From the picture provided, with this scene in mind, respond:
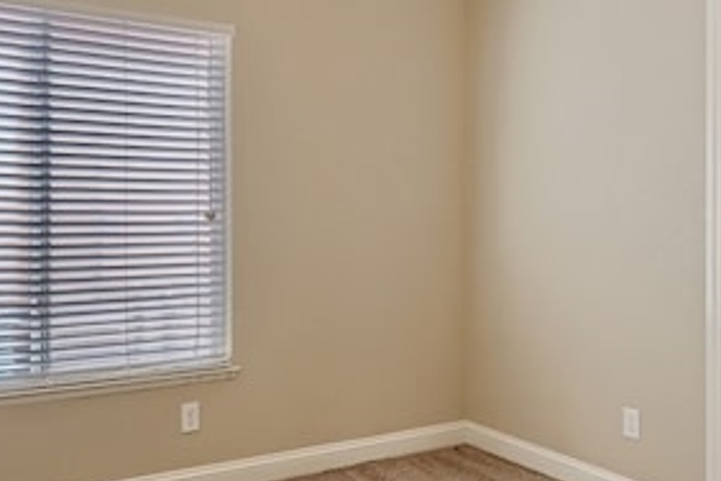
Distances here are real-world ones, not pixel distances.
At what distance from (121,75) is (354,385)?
182 centimetres

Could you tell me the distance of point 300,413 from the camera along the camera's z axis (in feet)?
11.8

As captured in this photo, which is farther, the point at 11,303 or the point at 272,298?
the point at 272,298

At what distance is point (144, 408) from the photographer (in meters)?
3.19

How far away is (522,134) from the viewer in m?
3.75

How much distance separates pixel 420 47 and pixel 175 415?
2.19 m

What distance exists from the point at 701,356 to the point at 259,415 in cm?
188

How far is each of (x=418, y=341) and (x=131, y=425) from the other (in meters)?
1.52

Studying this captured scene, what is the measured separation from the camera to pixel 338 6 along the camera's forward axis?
3644mm

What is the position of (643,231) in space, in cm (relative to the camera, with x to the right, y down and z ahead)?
(117, -4, 320)

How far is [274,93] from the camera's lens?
3458mm

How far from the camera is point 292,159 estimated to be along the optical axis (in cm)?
352

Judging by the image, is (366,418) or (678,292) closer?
(678,292)

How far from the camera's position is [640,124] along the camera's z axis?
3.20 m

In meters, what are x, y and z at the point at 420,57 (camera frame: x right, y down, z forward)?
(0.31, -0.96, 3.94)

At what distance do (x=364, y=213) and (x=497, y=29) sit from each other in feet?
3.85

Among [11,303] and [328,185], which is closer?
[11,303]

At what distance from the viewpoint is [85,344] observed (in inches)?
120

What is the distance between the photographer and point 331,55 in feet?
11.9

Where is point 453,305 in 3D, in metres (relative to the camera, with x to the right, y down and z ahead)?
(0.49, 0.35, 4.10)

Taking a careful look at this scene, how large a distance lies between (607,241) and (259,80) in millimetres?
1700
